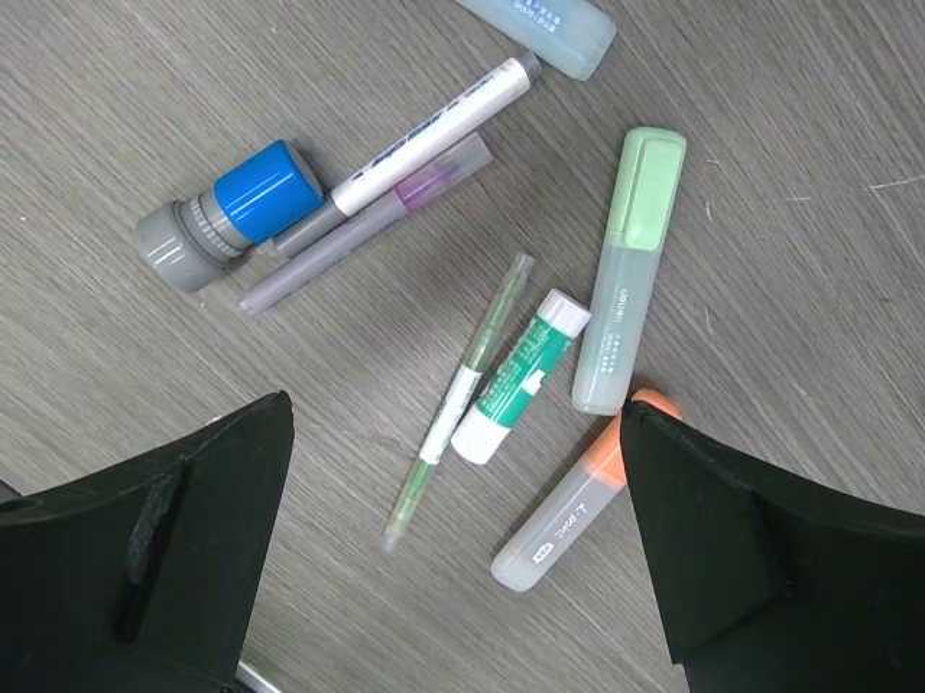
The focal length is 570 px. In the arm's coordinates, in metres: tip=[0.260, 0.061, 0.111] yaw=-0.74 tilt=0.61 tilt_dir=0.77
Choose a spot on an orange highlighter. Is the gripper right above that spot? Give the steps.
Orange highlighter: at (596, 480)
Where the gripper would land: (447, 326)
Offset right in the picture ≈ 0.066 m
Offset up in the picture ≈ -0.067 m
Picture right, in the arm's axes = (cos(yaw), sin(yaw)) = (cos(-0.74), sin(-0.74)) = (0.738, -0.674)
Picture up, in the arm's axes = (-sin(yaw), cos(yaw)) = (0.674, 0.738)
Move = offset right · picture right + offset up · picture up = 0.066 · (0.738, -0.674) + (-0.067) · (0.674, 0.738) = (0.004, -0.094) m
Goal = tip + move = (0.260, 0.061) + (0.004, -0.094) = (0.264, -0.033) m
Distance to move = √(0.004² + (-0.094)²) = 0.094 m
Lined up (within 0.02 m)? 0.094 ≥ 0.02, so no
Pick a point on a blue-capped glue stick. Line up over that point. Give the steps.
Blue-capped glue stick: at (194, 238)
Where the gripper would land: (447, 326)
Offset right in the picture ≈ -0.091 m
Offset up in the picture ≈ 0.040 m
Picture right, in the arm's axes = (cos(yaw), sin(yaw)) = (cos(-0.74), sin(-0.74)) = (0.738, -0.674)
Picture up, in the arm's axes = (-sin(yaw), cos(yaw)) = (0.674, 0.738)
Move = offset right · picture right + offset up · picture up = -0.091 · (0.738, -0.674) + 0.040 · (0.674, 0.738) = (-0.040, 0.091) m
Goal = tip + move = (0.260, 0.061) + (-0.040, 0.091) = (0.220, 0.152) m
Distance to move = √((-0.040)² + 0.091²) = 0.099 m
Lined up already (within 0.02 m)? 0.099 ≥ 0.02, so no
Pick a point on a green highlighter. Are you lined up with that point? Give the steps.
Green highlighter: at (654, 152)
Where the gripper would land: (447, 326)
Offset right in the picture ≈ 0.076 m
Offset up in the picture ≈ 0.072 m
Picture right, in the arm's axes = (cos(yaw), sin(yaw)) = (cos(-0.74), sin(-0.74)) = (0.738, -0.674)
Picture up, in the arm's axes = (-sin(yaw), cos(yaw)) = (0.674, 0.738)
Move = offset right · picture right + offset up · picture up = 0.076 · (0.738, -0.674) + 0.072 · (0.674, 0.738) = (0.105, 0.002) m
Goal = tip + move = (0.260, 0.061) + (0.105, 0.002) = (0.365, 0.063) m
Distance to move = √(0.105² + 0.002²) = 0.105 m
Lined up (within 0.02 m)? 0.105 ≥ 0.02, so no
